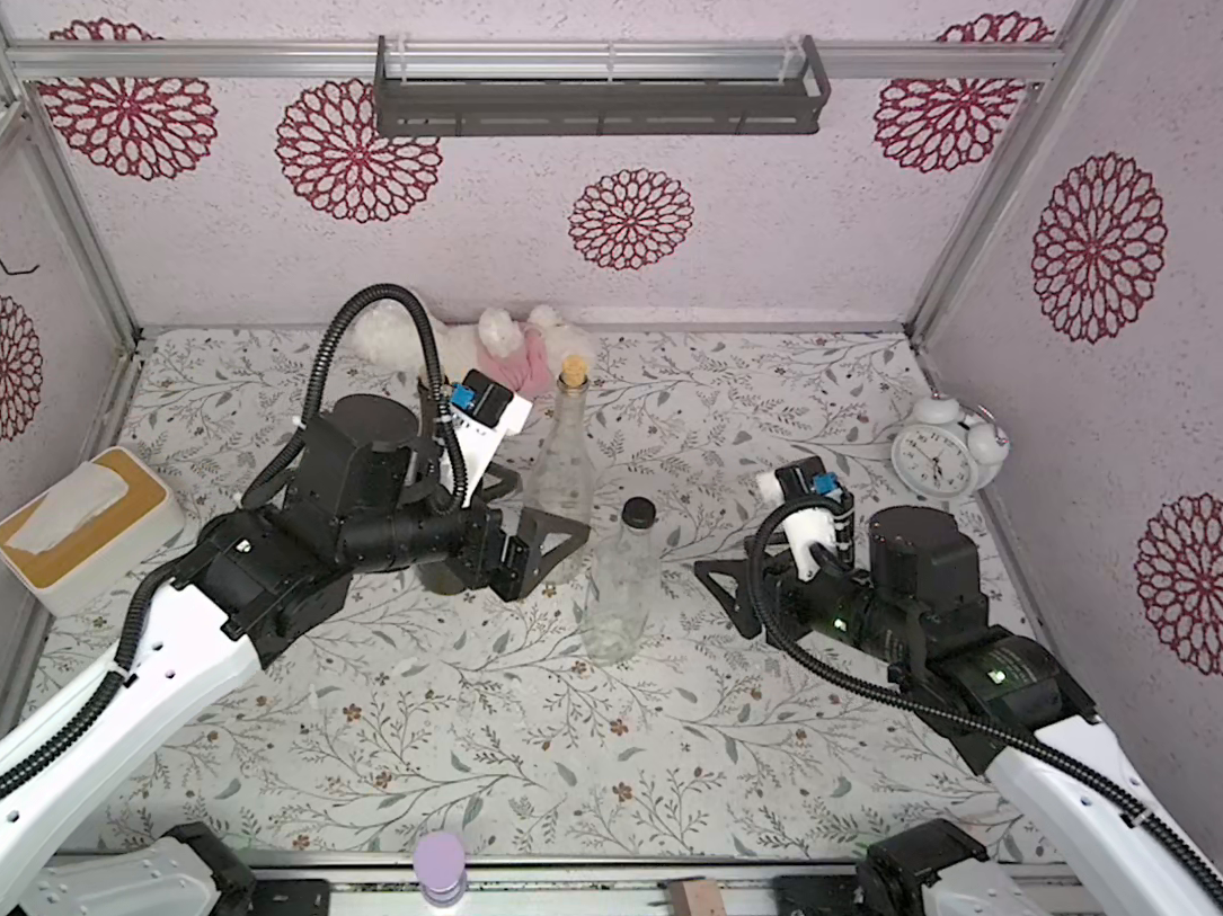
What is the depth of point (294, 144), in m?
1.05
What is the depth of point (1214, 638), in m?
0.79
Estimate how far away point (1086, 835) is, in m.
0.48
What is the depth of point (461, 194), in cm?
110.8
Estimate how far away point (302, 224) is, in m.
1.15
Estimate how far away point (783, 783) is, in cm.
83.6
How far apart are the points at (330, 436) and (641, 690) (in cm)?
55.3
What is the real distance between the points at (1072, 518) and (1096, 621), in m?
0.12
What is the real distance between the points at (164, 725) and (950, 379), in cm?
117.9
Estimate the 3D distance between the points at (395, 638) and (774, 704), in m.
0.41
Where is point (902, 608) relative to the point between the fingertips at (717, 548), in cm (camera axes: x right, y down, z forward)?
7.8, 1.2, -18.3
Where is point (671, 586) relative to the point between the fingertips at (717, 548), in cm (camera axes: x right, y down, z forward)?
0.4, 7.9, 20.9
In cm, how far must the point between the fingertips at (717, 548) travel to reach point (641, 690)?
22.7
